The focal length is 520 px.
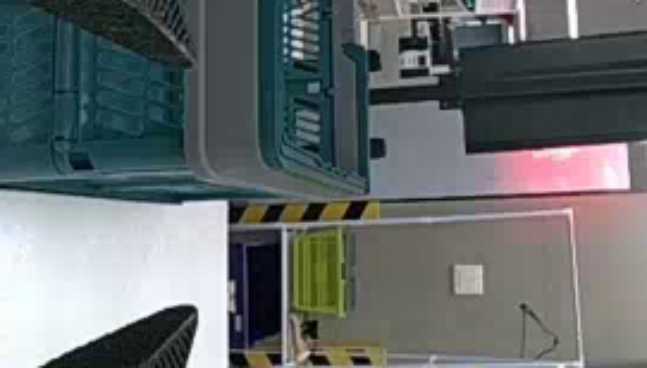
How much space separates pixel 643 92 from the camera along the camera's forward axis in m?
1.415

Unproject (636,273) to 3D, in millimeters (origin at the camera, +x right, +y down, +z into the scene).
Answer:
(1303, 376, 1999)

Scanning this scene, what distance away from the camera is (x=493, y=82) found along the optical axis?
1480mm

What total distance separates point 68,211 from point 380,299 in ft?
6.251

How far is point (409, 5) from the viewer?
2471 millimetres

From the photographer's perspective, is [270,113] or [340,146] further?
[340,146]

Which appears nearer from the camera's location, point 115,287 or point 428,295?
point 115,287

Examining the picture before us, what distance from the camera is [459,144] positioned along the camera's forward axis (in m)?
2.342

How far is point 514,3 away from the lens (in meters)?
2.259

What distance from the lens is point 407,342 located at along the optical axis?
7.323 feet

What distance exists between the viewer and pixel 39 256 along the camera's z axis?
478mm

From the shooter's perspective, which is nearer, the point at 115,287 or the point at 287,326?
the point at 115,287

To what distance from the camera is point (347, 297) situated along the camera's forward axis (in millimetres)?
2094

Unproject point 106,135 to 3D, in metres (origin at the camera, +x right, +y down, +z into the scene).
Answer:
(-0.135, -0.031, 0.349)

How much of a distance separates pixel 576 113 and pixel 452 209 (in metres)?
0.853

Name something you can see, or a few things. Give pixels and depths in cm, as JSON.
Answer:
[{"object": "crate", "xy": [228, 53], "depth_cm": 31.5}]

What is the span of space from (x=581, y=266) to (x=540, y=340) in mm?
357

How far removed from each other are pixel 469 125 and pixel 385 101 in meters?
0.271
